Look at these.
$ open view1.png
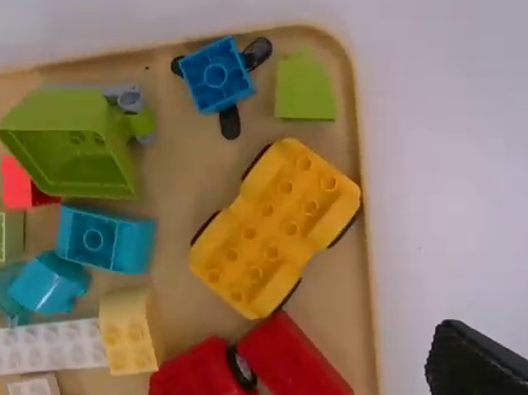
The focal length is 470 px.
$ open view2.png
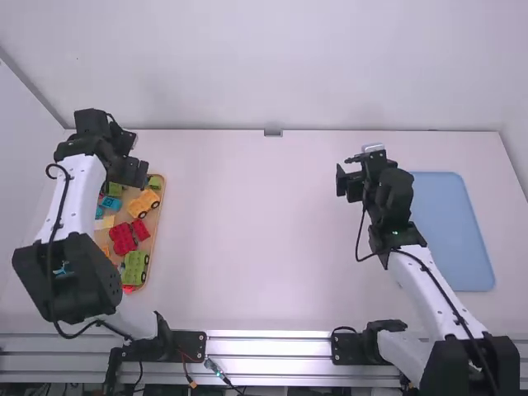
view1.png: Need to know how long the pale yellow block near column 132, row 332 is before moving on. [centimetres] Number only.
5.0

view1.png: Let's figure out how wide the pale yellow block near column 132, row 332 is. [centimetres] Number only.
3.4

